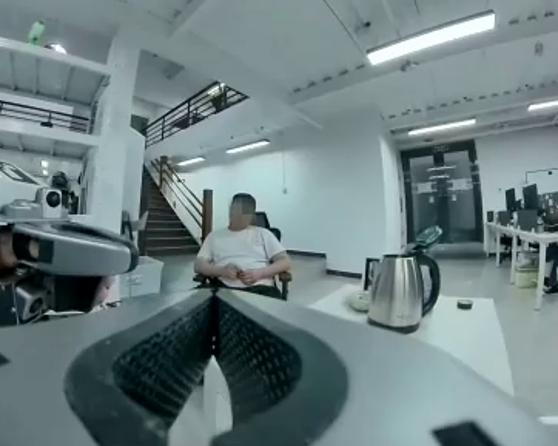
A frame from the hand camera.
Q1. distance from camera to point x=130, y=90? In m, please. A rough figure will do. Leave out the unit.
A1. 1.31

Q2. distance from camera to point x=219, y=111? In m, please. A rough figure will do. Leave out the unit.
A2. 4.01

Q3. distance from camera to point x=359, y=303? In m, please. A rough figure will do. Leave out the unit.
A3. 0.80

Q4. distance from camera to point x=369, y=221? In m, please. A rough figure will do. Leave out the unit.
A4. 3.95

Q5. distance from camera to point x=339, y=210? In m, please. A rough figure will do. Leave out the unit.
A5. 4.23

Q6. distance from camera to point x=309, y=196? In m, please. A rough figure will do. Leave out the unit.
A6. 4.56

